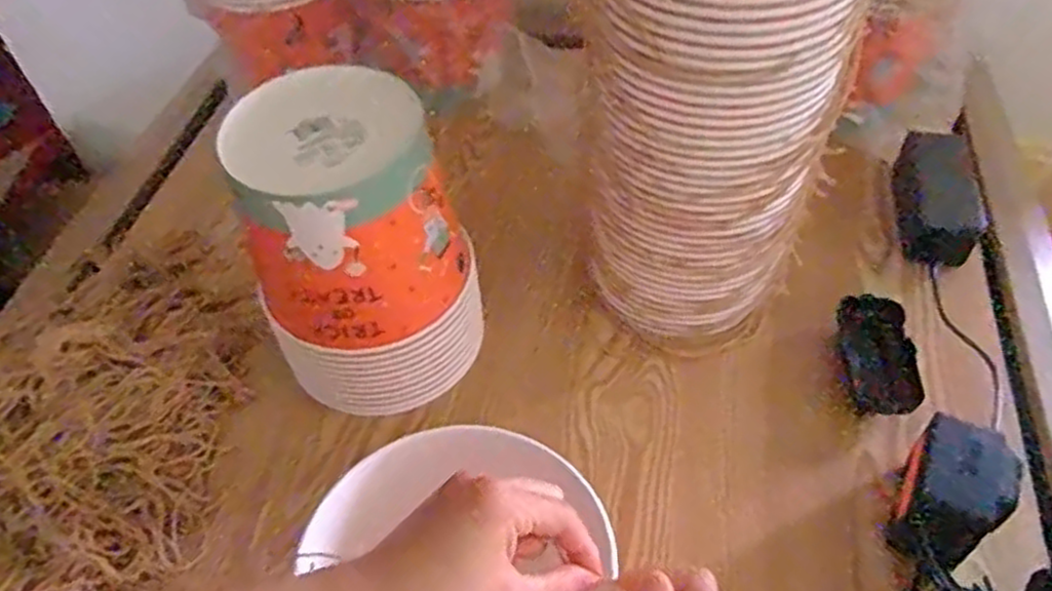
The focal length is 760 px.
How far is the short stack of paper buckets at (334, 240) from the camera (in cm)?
54.2
